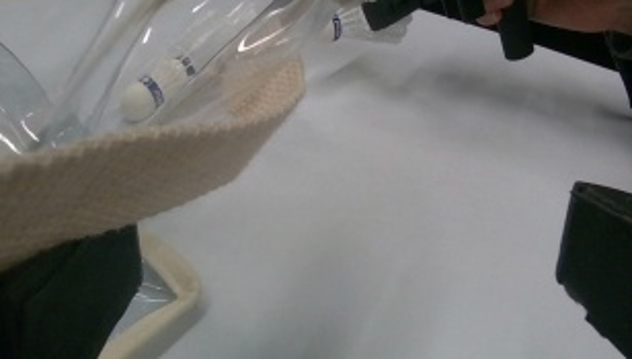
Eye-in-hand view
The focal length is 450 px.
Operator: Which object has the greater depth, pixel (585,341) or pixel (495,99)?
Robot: Ranking pixel (585,341) and pixel (495,99) by depth, the farther comes out as pixel (495,99).
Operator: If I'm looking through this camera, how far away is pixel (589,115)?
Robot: The depth at pixel (589,115) is 15.7 inches.
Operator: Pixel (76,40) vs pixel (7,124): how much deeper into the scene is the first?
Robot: Compared with pixel (7,124), pixel (76,40) is farther from the lens by 4.0 inches.
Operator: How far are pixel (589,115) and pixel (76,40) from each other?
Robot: The distance of pixel (589,115) from pixel (76,40) is about 17.2 inches.
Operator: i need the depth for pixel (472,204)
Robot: The distance between the lens and pixel (472,204) is 10.3 inches.
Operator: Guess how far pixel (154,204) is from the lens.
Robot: From where the picture was taken, pixel (154,204) is about 2.8 inches away.
